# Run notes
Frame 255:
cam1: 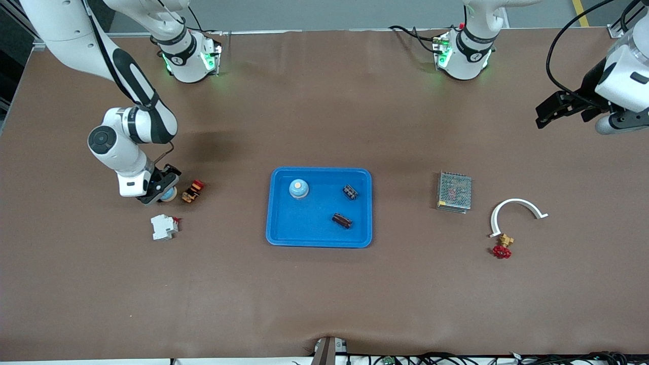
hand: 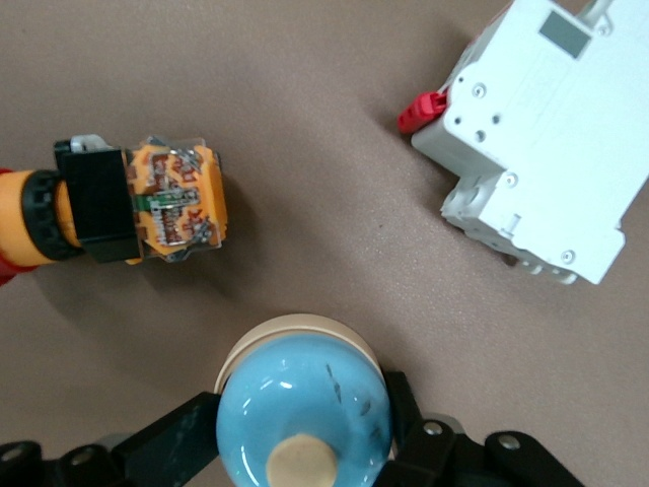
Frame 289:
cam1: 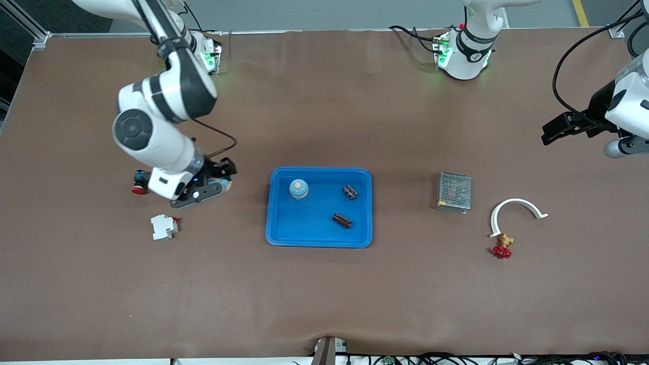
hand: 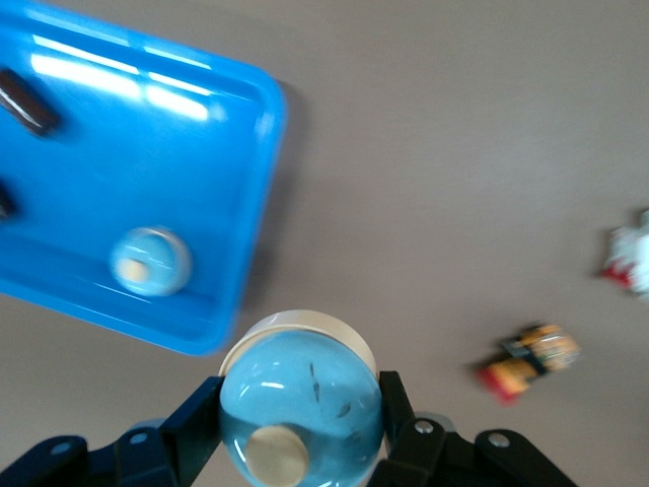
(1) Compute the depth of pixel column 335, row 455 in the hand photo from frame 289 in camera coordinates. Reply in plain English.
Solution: It's about 121 mm away.
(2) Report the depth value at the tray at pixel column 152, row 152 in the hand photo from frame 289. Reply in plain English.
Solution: About 362 mm from the camera.
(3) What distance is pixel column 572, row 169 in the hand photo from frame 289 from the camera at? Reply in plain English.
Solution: 328 mm, roughly.
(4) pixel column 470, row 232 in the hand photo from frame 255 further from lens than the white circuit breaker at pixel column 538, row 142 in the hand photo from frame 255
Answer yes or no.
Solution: Yes.
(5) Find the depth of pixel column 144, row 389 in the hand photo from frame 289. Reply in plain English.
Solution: Pixel column 144, row 389 in the hand photo from frame 289 sits about 417 mm away.
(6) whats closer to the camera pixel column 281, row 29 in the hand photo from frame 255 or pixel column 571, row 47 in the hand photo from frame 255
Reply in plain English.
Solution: Pixel column 571, row 47 in the hand photo from frame 255 is closer to the camera.
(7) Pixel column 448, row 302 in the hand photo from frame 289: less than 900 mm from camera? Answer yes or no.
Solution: Yes.
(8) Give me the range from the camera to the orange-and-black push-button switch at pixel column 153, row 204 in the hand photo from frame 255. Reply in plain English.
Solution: 113 mm, roughly.
